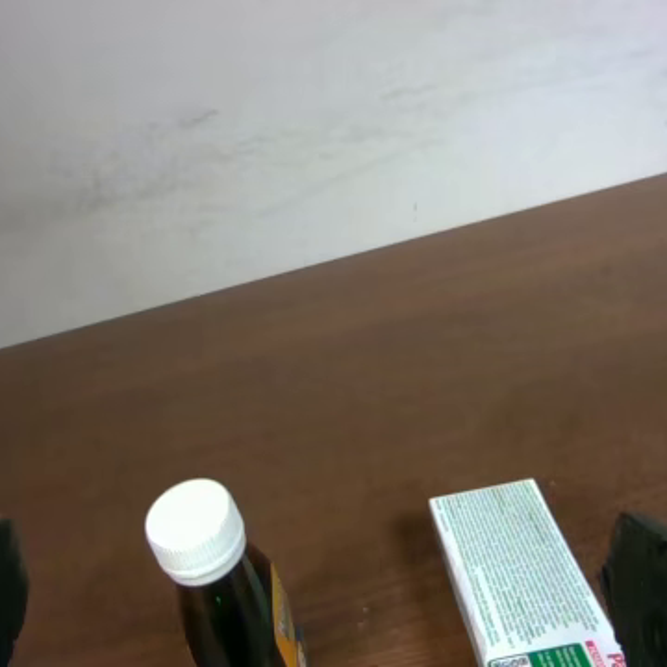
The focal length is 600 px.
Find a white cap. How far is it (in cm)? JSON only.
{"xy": [193, 519], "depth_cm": 17.3}
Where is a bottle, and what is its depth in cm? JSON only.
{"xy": [234, 608], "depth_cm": 18.4}
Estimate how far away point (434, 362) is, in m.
0.440
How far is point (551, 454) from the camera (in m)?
0.336
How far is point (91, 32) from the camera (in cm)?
52.5
